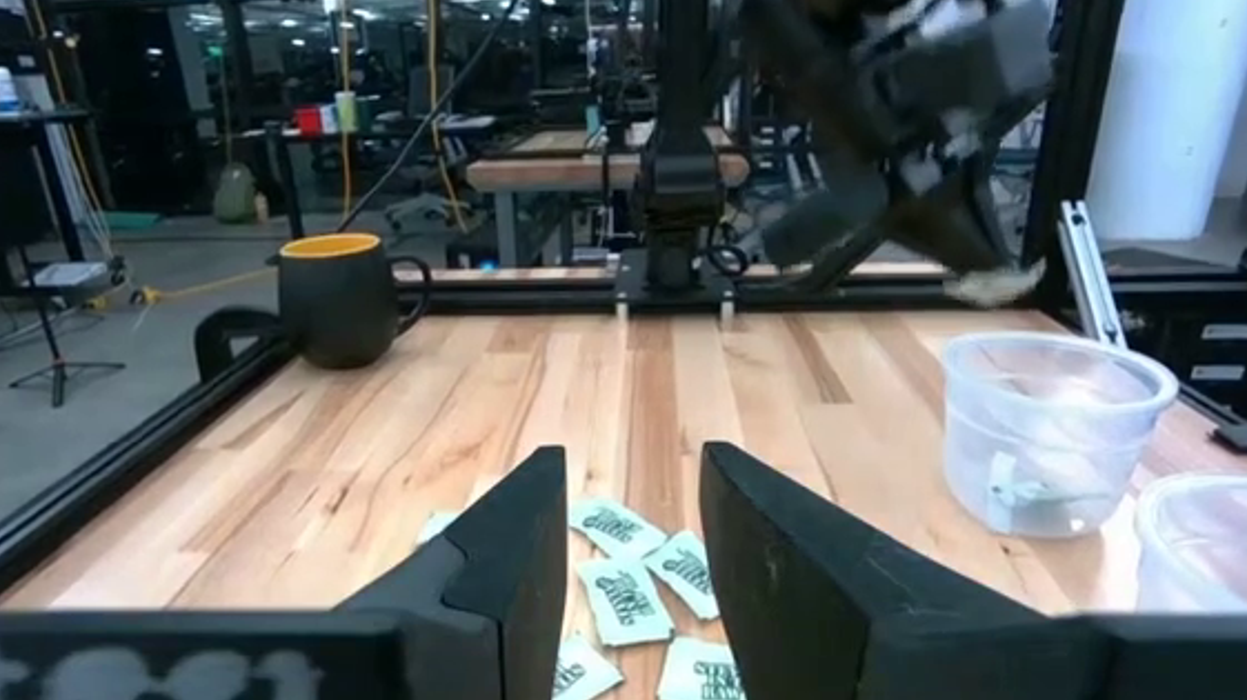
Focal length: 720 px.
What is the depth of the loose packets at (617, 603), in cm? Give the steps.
True size ≈ 3.3 cm
Edges: (592, 611), (656, 592)
Size in pixels = √((656 − 592)² + (611 − 592)²) = 67 px
Depth = focal length × true size ÷ size in pixels = 720 × 3.3 ÷ 67 = 35.5 cm
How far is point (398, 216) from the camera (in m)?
3.894
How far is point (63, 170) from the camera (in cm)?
349.3
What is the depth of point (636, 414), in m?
0.538
